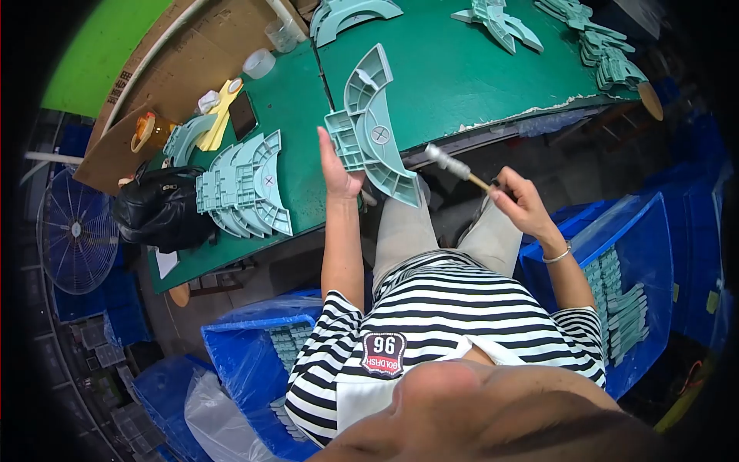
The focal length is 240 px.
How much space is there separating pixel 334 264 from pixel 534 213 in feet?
1.097

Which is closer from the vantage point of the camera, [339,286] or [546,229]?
[546,229]

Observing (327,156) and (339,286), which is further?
(339,286)

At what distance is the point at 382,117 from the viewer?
30.6cm

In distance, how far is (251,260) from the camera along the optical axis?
4.343 feet

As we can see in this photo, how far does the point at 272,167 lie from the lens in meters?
0.489

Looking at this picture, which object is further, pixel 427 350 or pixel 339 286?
pixel 339 286

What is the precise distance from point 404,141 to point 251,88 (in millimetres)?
516

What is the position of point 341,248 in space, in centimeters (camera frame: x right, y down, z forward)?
(-6.4, 2.5, 40.5)

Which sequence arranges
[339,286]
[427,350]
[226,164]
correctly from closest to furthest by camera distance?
[427,350], [339,286], [226,164]

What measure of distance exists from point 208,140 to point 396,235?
66.7 centimetres

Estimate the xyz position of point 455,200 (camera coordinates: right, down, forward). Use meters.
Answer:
(0.396, -0.173, 1.161)

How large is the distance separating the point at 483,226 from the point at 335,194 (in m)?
0.462

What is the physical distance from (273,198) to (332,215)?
186 mm

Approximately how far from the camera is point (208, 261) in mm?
563

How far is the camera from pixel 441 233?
115.5 centimetres

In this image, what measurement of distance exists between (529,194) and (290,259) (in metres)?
1.340

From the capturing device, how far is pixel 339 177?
14.13 inches

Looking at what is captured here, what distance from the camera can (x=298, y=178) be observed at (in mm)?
509

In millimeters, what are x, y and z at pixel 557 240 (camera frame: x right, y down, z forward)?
(280, 10, 291)

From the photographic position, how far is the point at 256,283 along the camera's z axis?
55.67 inches

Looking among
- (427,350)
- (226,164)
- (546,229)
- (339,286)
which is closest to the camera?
(427,350)

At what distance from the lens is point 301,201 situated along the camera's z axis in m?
0.507
